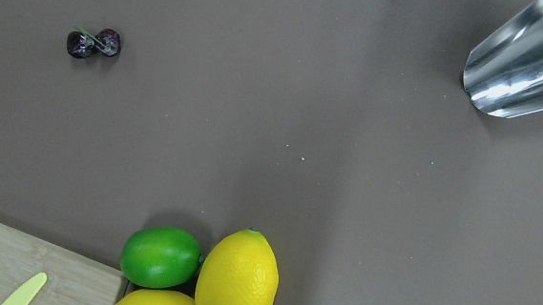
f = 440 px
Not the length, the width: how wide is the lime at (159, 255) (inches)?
Roughly 2.7 in.
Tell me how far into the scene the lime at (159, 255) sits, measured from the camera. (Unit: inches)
14.7 in or so.
